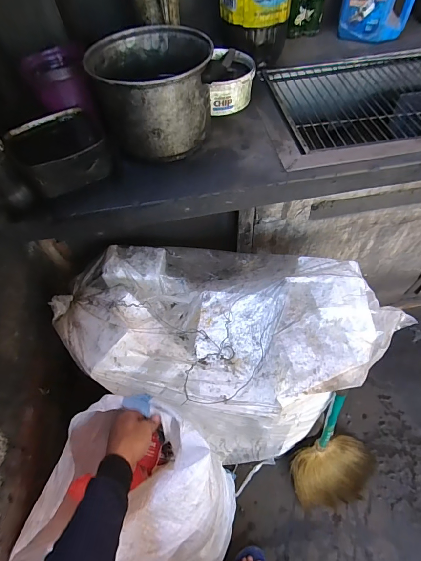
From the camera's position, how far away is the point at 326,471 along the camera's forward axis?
3.752 feet

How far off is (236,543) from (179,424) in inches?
31.11

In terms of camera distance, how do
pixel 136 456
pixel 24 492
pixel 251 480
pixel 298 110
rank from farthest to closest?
1. pixel 251 480
2. pixel 298 110
3. pixel 24 492
4. pixel 136 456

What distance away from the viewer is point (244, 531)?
1.10 metres

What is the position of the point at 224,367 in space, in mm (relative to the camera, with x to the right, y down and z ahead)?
(28, 177, 648)

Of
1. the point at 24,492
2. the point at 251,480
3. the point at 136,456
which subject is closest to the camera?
the point at 136,456

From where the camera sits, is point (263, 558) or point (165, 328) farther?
point (263, 558)

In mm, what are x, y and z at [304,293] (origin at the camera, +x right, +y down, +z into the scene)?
(199, 29, 675)

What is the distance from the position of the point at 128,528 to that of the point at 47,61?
953 mm

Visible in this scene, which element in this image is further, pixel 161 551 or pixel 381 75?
pixel 381 75

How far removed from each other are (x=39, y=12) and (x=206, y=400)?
0.99 m

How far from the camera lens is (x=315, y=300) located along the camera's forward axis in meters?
0.66

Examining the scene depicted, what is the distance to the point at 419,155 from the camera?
2.260ft

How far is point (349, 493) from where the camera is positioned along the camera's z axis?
3.735 ft

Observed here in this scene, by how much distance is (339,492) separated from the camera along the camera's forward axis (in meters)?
1.14

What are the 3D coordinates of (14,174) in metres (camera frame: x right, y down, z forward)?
(-0.380, -0.207, 0.617)

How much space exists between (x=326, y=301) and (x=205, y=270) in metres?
0.33

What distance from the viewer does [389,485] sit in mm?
1159

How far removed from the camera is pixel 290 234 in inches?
36.05

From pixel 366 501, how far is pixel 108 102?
1.46 m

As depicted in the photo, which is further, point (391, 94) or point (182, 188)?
point (391, 94)

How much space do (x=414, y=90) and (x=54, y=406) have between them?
1.30m

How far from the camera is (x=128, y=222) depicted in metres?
0.73
